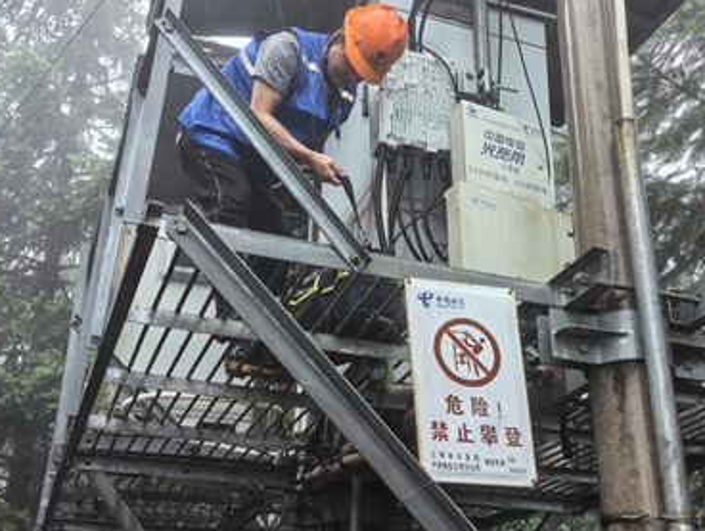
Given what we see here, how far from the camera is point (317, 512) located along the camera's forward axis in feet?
17.1

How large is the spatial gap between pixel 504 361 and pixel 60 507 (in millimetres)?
4870

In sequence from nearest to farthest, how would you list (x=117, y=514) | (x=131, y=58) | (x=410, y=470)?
(x=410, y=470) → (x=117, y=514) → (x=131, y=58)

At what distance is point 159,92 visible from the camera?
3.65m

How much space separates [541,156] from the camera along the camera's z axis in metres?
4.58

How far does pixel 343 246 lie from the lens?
325cm

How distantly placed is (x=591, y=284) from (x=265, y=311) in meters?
1.14

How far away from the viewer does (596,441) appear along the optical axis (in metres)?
3.10

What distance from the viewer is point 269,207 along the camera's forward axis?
4545 millimetres

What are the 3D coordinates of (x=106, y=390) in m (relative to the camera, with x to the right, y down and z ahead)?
(-1.19, 0.61, 4.56)

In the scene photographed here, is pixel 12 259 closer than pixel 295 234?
No

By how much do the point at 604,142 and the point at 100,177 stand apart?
1396 centimetres

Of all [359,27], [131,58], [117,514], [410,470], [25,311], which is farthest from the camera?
[131,58]

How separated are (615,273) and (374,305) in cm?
112

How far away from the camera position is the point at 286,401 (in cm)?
428

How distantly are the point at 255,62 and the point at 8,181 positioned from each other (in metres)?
16.4

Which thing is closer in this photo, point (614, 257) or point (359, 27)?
point (614, 257)

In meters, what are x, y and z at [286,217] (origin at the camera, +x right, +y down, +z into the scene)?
(-0.34, -0.25, 4.83)

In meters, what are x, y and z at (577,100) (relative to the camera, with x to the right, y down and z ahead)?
(0.89, -0.65, 3.57)

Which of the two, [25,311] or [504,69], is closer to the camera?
[504,69]

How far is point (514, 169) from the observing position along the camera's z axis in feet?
14.4

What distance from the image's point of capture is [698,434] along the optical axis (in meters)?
4.91

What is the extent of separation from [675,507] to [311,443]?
2398 mm
